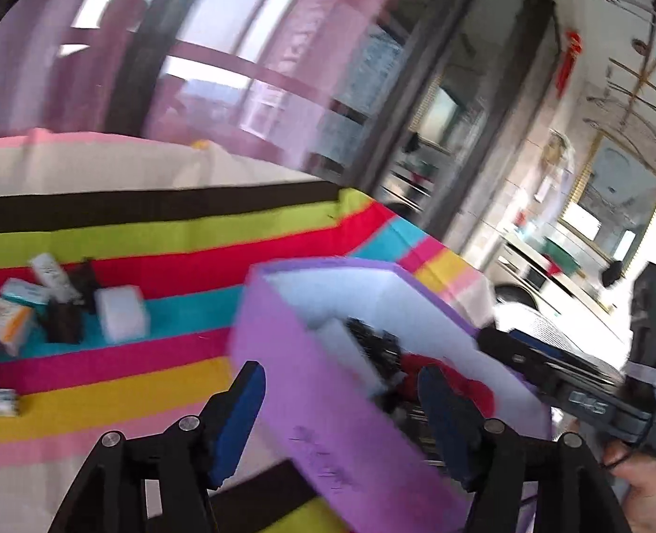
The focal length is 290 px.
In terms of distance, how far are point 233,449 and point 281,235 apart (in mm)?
383

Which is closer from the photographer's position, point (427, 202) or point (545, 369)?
point (545, 369)

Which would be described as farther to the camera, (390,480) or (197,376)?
(197,376)

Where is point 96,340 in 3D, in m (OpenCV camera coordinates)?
(-0.231, 0.067, 0.214)

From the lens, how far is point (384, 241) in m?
0.471

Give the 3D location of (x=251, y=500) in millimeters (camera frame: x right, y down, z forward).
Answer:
(-59, 171, 159)

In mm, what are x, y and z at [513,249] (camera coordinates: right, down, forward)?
(1067, -121, 1435)

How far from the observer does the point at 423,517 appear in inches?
4.79

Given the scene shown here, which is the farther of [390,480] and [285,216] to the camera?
[285,216]

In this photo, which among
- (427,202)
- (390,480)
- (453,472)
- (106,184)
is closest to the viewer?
(453,472)

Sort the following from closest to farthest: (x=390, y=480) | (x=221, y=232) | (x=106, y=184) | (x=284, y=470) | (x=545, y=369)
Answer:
(x=545, y=369) → (x=390, y=480) → (x=284, y=470) → (x=106, y=184) → (x=221, y=232)

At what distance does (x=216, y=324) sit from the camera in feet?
1.030

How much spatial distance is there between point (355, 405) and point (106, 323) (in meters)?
0.246

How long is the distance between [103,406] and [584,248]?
2.366m

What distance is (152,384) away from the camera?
0.213 metres

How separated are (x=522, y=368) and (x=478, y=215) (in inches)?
59.08

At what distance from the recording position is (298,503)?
0.558 ft

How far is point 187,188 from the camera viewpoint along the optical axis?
0.336 m

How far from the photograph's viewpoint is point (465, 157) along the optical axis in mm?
969

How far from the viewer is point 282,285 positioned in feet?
0.891

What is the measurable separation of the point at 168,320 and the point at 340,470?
0.235 m

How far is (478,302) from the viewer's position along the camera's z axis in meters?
0.364

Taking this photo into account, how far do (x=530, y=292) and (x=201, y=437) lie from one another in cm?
177.2
